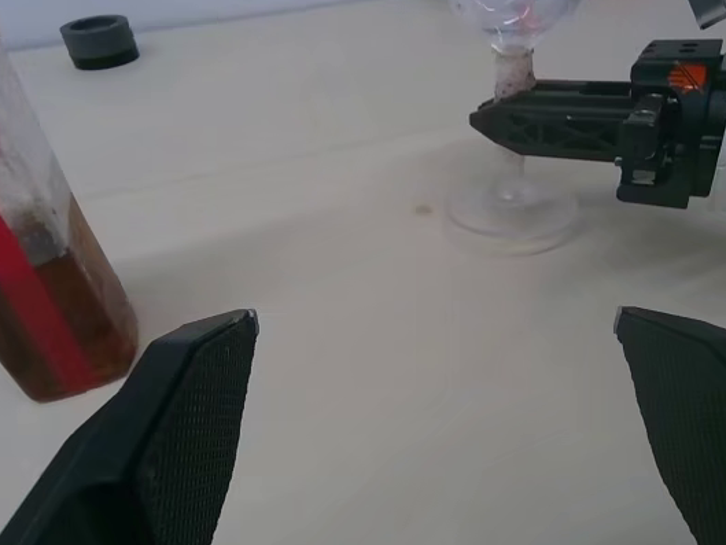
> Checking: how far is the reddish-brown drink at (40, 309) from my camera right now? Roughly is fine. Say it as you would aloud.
Eight inches
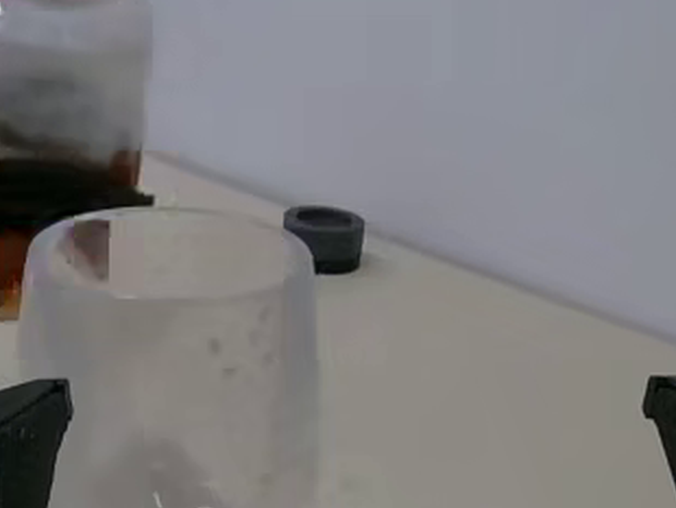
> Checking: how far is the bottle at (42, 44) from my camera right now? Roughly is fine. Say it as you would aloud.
Nine inches
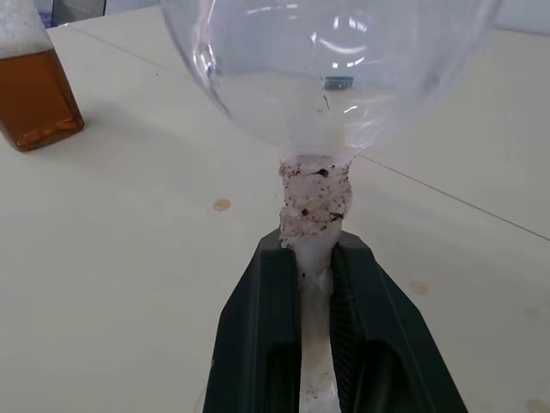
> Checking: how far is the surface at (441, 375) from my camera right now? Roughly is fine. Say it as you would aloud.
Two inches
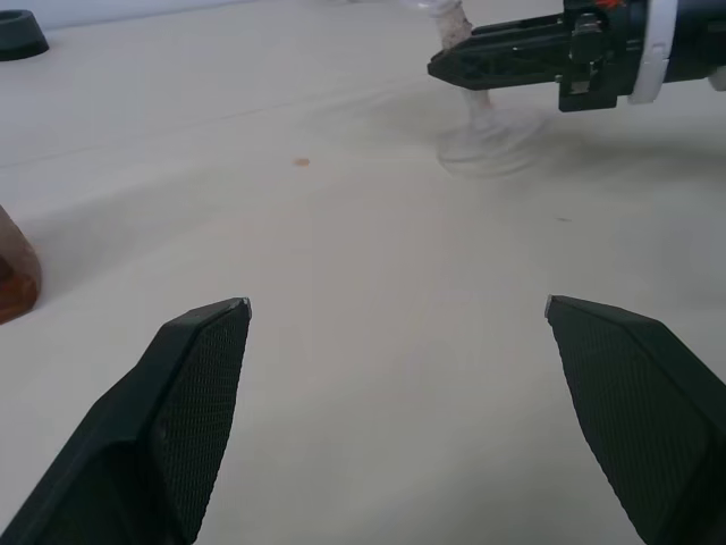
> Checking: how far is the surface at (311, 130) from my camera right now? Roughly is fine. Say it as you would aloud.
Thirteen inches
